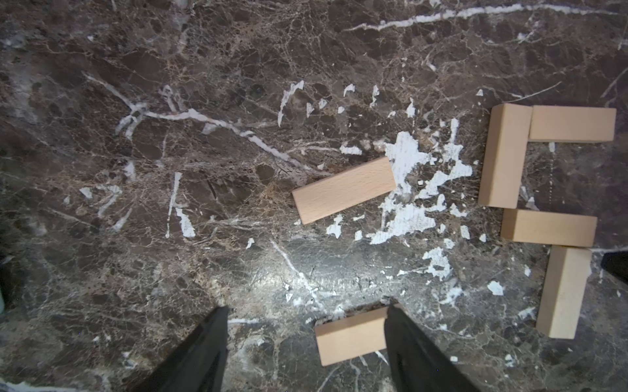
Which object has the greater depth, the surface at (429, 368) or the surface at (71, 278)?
The surface at (71, 278)
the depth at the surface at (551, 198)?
22.8 centimeters
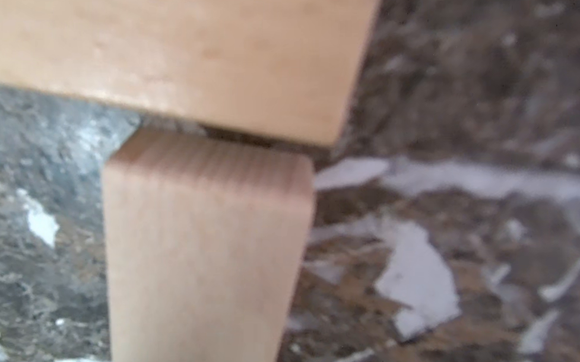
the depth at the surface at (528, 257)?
7.3 centimeters
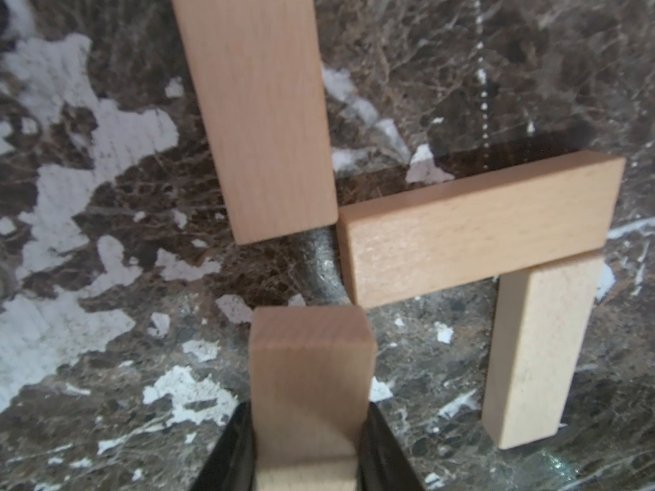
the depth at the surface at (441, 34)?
8.8 centimeters
